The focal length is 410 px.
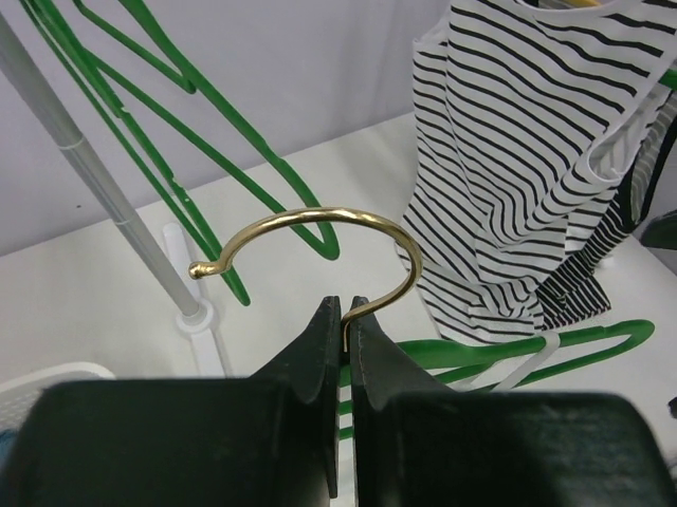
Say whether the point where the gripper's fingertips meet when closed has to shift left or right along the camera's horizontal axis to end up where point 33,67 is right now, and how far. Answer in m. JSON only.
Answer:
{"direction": "left", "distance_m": 0.214}

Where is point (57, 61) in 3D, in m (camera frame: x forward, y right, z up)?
(0.528, -0.370, 0.249)

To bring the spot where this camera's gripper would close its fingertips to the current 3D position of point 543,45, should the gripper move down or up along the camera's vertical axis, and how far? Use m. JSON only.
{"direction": "up", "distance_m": 0.224}

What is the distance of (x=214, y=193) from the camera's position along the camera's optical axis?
2.484 ft

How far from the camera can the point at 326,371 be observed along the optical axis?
0.270ft

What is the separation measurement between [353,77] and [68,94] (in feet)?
1.478

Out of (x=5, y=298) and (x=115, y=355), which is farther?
(x=5, y=298)

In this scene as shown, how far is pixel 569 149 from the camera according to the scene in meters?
0.420

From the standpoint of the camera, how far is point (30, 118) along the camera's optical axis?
0.565m

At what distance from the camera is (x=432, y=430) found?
31mm

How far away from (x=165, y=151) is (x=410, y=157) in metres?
0.441

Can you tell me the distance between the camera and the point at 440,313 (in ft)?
1.994

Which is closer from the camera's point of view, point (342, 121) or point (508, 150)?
point (508, 150)

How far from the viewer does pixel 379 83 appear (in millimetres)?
785

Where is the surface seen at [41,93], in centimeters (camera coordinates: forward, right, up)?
(29.0, -21.5, 11.4)

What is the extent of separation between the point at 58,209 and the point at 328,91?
0.506 meters

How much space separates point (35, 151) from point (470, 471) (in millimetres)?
753

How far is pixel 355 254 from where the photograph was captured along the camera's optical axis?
67.8 cm

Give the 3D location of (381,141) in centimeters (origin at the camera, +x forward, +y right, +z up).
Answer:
(82.0, 7.4, 22.5)

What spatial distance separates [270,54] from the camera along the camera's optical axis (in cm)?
64.6

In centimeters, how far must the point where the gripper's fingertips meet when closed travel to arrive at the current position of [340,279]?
50.4

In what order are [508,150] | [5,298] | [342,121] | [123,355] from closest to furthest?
[508,150], [123,355], [5,298], [342,121]

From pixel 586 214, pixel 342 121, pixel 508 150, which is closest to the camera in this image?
pixel 586 214

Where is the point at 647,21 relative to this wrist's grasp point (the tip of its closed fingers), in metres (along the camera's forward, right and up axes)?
(0.167, 0.234, 0.199)

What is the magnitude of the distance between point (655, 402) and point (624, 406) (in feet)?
2.177

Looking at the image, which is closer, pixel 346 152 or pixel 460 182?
pixel 460 182

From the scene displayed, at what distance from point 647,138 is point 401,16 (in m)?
0.473
